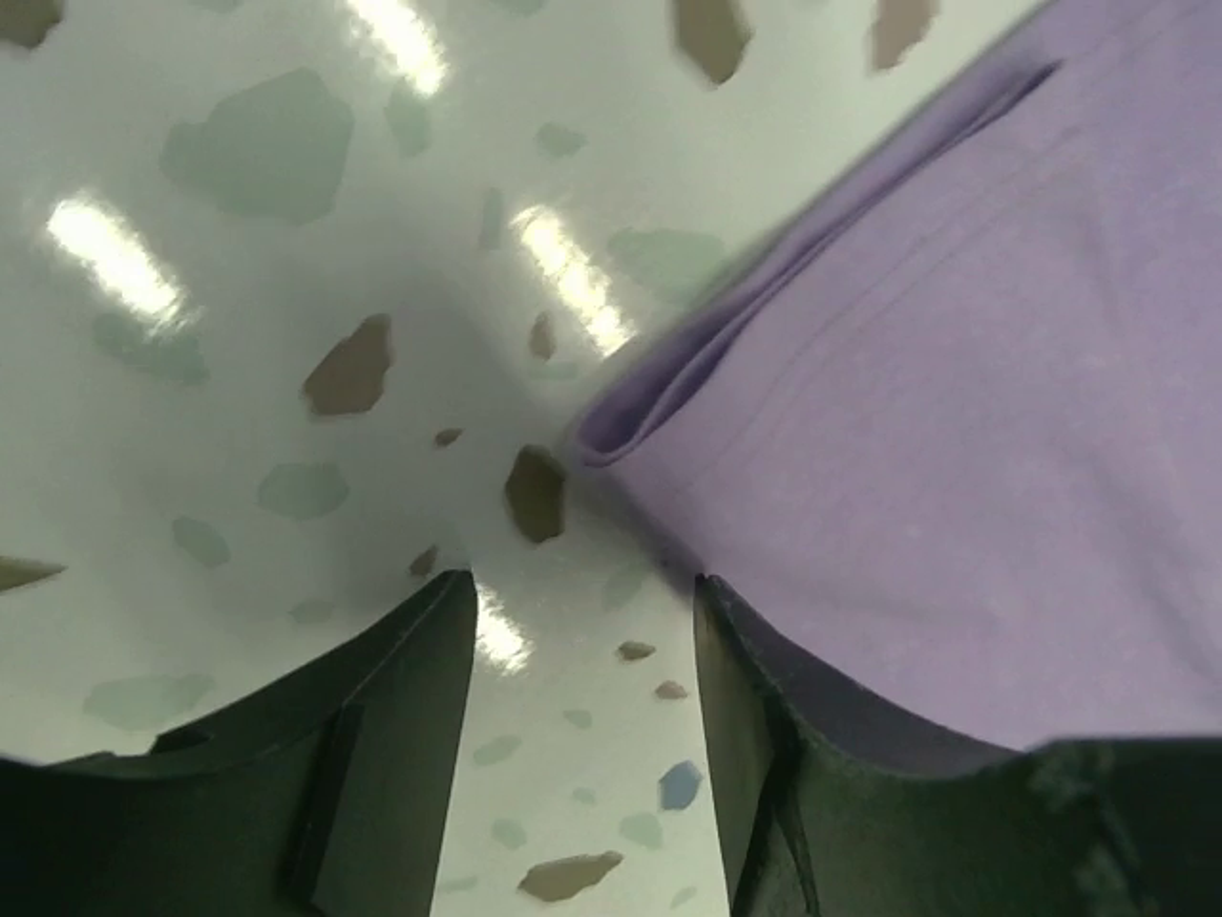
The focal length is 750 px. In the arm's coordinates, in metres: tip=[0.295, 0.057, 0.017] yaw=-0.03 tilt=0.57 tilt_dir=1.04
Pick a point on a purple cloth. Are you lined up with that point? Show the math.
Purple cloth: pixel (936, 434)
Going straight down, the gripper lands at: (569, 564)
Error right in the picture ≈ 0.088 m
Error up in the picture ≈ 0.021 m
Picture right, in the arm's axes = (cos(yaw), sin(yaw)) = (cos(-0.03), sin(-0.03)) = (1.000, -0.030)
Picture up, in the arm's axes = (-sin(yaw), cos(yaw)) = (0.030, 1.000)
Move = error right × picture right + error up × picture up = 0.088 × (1.000, -0.030) + 0.021 × (0.030, 1.000) = (0.089, 0.018) m
Target = tip + move = (0.295, 0.057) + (0.089, 0.018) = (0.384, 0.075) m
Distance to move = √(0.089² + 0.018²) = 0.091 m
Lined up (within 0.02 m)? 0.091 ≥ 0.02, so no
